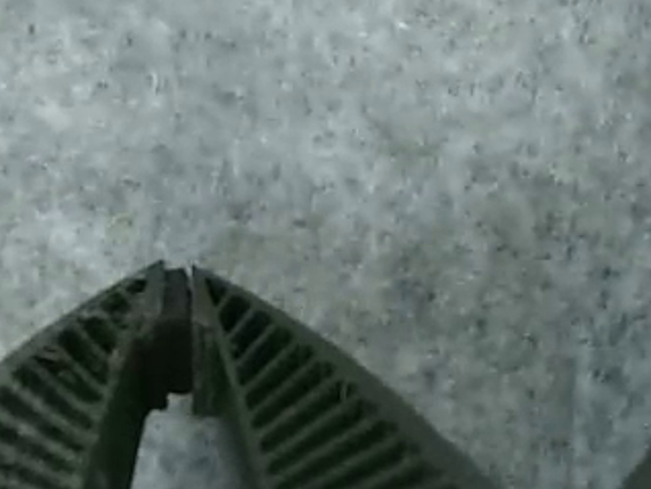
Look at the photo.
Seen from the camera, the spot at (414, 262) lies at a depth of 14.2 cm.
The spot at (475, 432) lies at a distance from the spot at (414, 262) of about 2.7 cm.
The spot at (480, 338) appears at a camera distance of 14.3 cm.
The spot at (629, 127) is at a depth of 14.6 cm.
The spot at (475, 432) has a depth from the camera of 14.4 cm.
